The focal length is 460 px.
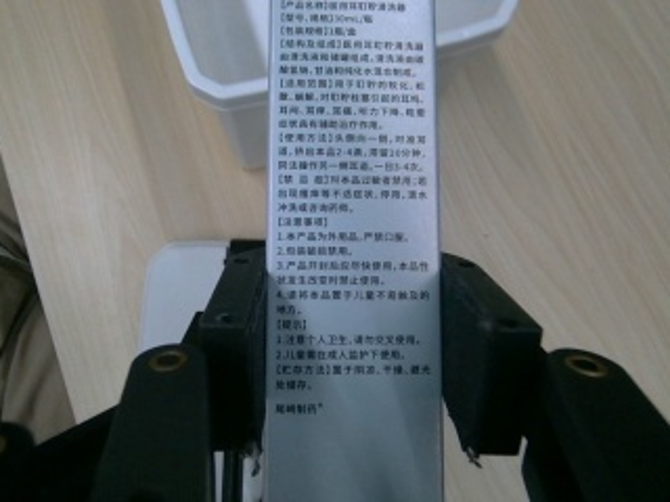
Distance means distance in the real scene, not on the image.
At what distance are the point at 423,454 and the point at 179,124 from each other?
32.3cm

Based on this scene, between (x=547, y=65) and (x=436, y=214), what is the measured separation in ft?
1.20

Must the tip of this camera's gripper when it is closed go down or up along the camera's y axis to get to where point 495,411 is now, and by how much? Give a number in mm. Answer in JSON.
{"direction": "down", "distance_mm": 18}

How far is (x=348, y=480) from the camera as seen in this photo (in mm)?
89

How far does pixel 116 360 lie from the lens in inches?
12.18

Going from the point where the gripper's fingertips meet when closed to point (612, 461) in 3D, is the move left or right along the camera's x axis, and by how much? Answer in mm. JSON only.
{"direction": "right", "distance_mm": 31}

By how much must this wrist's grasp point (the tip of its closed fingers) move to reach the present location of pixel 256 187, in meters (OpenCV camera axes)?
(-0.061, -0.057, 0.232)

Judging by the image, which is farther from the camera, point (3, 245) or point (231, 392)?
point (3, 245)

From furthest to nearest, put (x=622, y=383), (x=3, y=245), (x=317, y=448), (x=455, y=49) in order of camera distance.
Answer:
1. (x=3, y=245)
2. (x=455, y=49)
3. (x=317, y=448)
4. (x=622, y=383)

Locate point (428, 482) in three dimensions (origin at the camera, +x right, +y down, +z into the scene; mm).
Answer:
(18, 45, 90)

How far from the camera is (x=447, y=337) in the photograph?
0.297 feet

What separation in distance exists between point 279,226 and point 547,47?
0.40m

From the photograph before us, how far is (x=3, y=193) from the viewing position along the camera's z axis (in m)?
0.41

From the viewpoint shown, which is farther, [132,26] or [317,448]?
[132,26]

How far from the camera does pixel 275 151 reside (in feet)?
0.31

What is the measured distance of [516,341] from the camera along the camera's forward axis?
7.3 centimetres

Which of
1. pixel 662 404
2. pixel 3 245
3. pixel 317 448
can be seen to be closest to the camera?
pixel 317 448

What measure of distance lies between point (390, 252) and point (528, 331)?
0.03 m

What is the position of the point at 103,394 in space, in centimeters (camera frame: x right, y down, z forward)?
(-16.1, 10.0, 30.4)

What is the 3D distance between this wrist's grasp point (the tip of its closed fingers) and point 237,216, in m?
0.24

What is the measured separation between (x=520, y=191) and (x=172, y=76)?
291 millimetres

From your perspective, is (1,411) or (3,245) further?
(3,245)

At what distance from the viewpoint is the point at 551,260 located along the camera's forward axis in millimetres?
362

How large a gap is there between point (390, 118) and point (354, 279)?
0.116 ft

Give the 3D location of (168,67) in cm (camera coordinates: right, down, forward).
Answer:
(-13.4, -14.7, 35.4)

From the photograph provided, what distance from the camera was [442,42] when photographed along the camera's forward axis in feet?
0.77

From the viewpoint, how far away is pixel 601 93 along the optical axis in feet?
1.29
